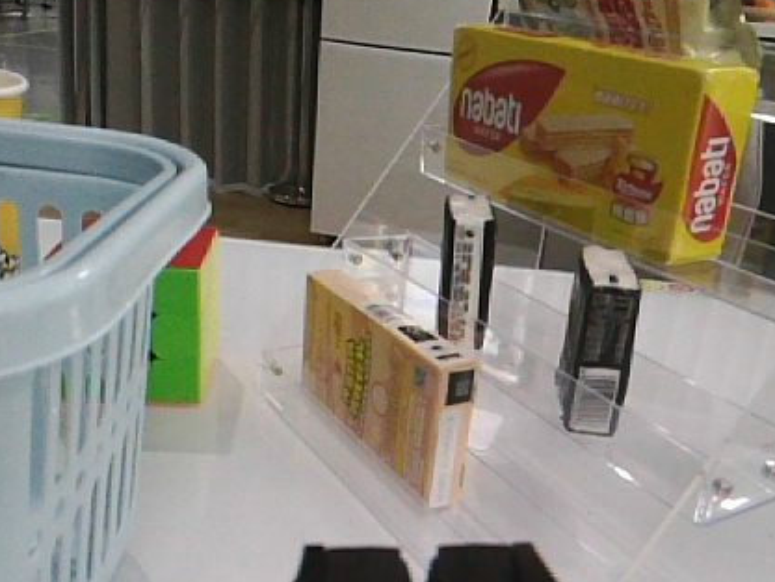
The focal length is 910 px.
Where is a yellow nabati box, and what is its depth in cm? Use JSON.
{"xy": [614, 142], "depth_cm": 45.0}
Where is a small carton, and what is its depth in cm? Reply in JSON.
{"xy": [398, 383], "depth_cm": 48.2}
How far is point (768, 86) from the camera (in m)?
0.438
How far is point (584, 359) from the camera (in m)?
0.404
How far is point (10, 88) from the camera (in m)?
0.530
